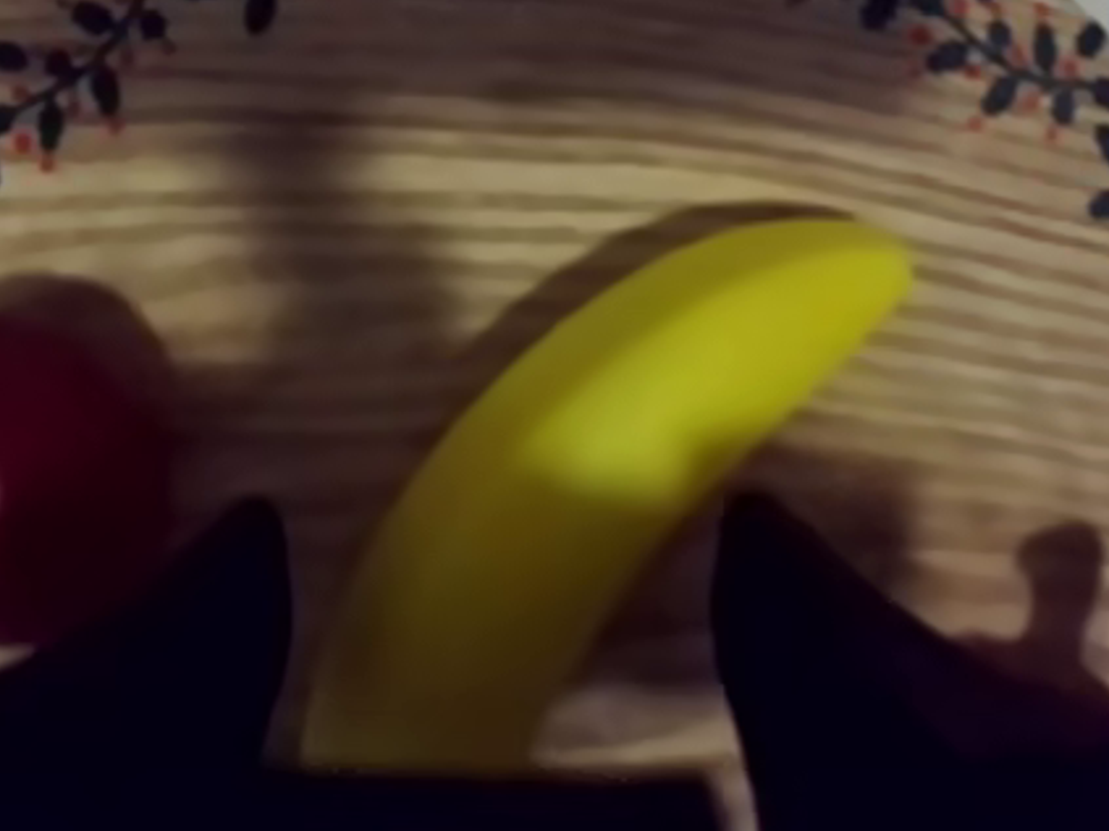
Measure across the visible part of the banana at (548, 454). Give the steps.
True size ≈ 2.9 cm
Opposite edges: (481, 398), (658, 545)
Size in the image = sqrt((658 - 481)^2 + (545 - 398)^2) = 230 px
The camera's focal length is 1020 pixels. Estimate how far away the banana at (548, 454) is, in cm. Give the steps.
Distance = focal length * true size / size in the image = 1020 * 2.9 / 230 = 12.9 cm
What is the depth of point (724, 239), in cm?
13.7
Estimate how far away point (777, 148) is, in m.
0.151
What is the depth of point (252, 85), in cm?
14.5
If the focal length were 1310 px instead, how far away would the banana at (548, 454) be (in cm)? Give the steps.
Distance = focal length * true size / size in the image = 1310 * 2.9 / 230 = 16.5 cm
